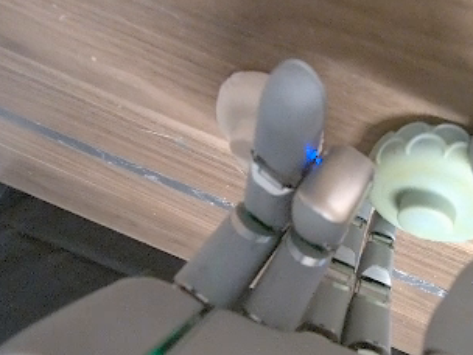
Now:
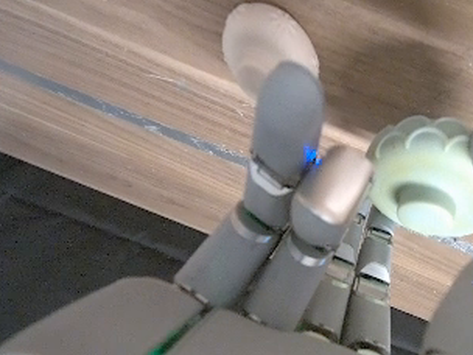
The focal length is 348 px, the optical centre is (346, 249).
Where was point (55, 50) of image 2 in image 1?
[51, 103]
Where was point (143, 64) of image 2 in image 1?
[139, 120]
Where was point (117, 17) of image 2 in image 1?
[109, 77]
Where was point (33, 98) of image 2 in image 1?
[35, 143]
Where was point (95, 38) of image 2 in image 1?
[89, 94]
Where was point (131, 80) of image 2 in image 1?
[128, 133]
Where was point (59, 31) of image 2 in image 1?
[54, 86]
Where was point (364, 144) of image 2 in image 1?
hidden
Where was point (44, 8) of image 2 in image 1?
[37, 65]
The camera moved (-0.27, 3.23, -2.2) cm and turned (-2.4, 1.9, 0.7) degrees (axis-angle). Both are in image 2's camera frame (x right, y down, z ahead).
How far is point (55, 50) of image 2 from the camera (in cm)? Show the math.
Same point in image 1: (51, 103)
Lens distortion: small, but non-square pixels can throw off triangulation
Estimated depth ≈ 25.3 cm
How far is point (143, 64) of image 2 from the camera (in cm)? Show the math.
Same point in image 1: (139, 120)
Lens distortion: small, but non-square pixels can throw off triangulation
Estimated depth ≈ 23.2 cm
